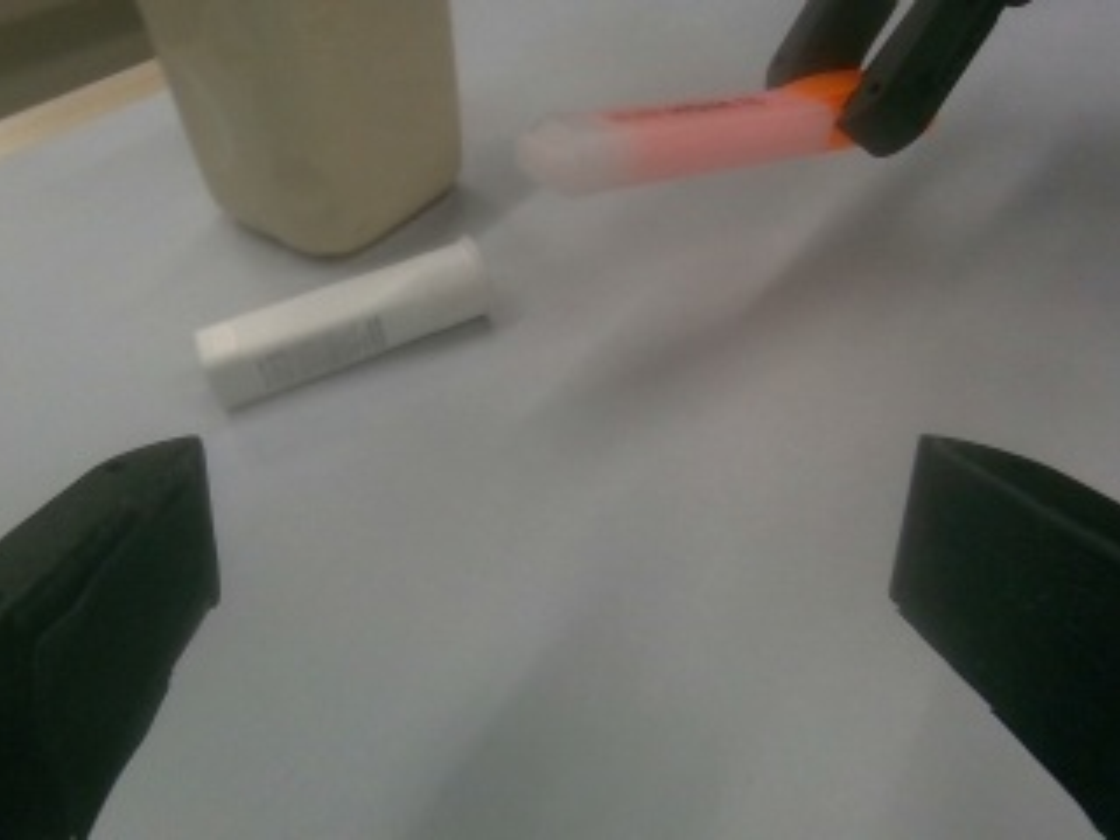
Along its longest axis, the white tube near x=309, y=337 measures 9 cm.
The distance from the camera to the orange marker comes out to 17 cm.
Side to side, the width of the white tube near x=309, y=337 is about 2 cm.
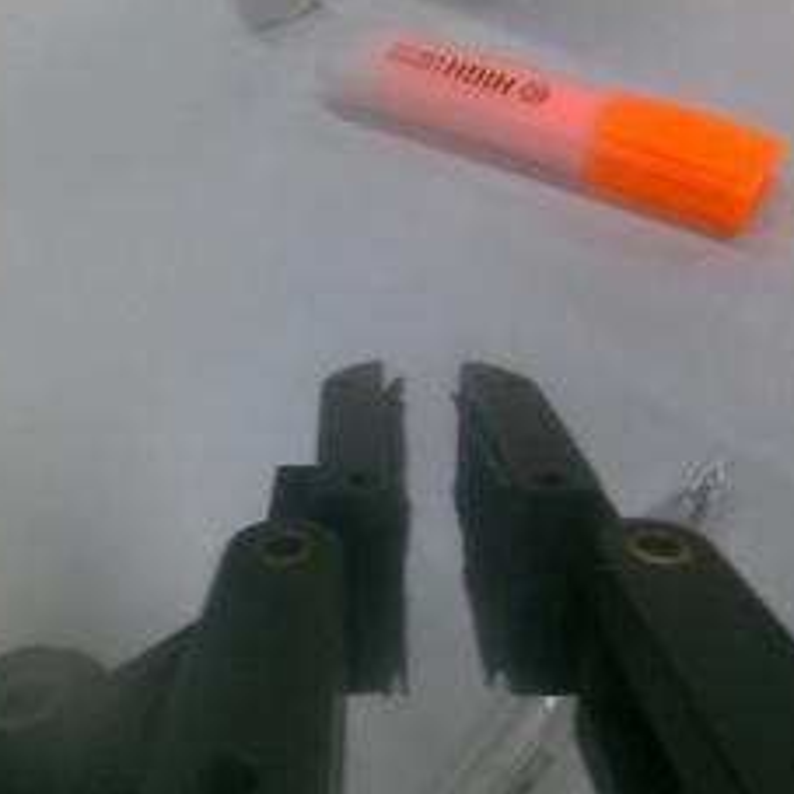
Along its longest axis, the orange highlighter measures 12 cm.
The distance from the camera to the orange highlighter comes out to 17 cm.
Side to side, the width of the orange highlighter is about 2 cm.
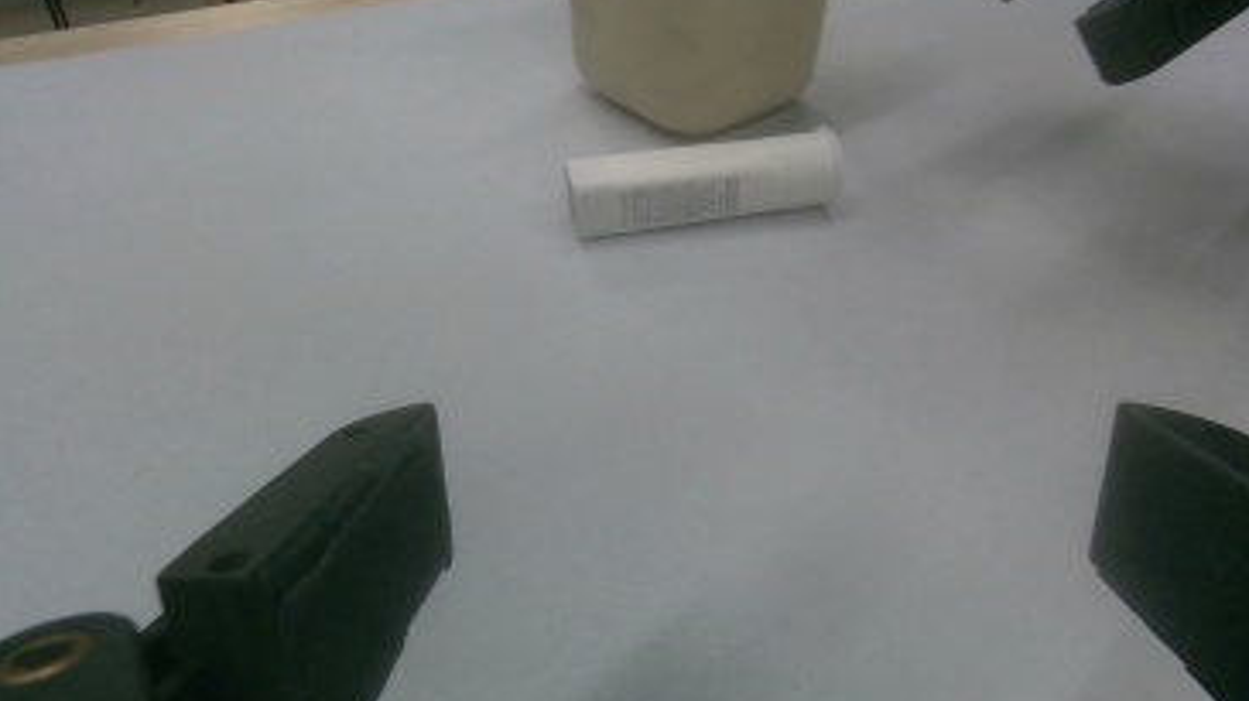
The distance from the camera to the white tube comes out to 23 cm.
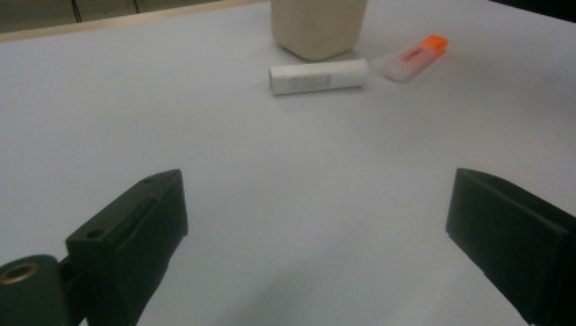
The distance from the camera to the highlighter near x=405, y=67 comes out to 29 cm.
